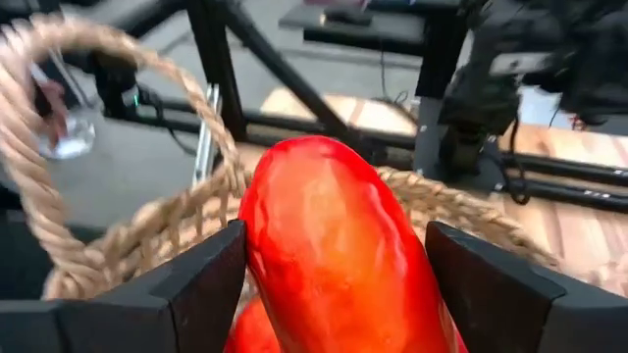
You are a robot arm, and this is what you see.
checking depth order, the point at (311,110) or the point at (302,160) nearer the camera? Answer in a sentence. -> In this photo, of the point at (311,110) and the point at (302,160), the one closer to the camera is the point at (302,160).
Report the depth value at the point at (342,182). Report lengths in inches. Answer in a sentence. -> Relative to the camera, the point at (342,182) sits at a depth of 4.0 in.
Say the depth of the point at (302,337). Report lengths in inches. Answer in a sentence. -> In this image, the depth of the point at (302,337) is roughly 3.5 in.
Is the point at (503,98) farther from the camera than the point at (211,44), or is it the other way around? Answer in a sentence. -> In terms of distance to the camera, between the point at (503,98) and the point at (211,44) the larger belongs to the point at (211,44).
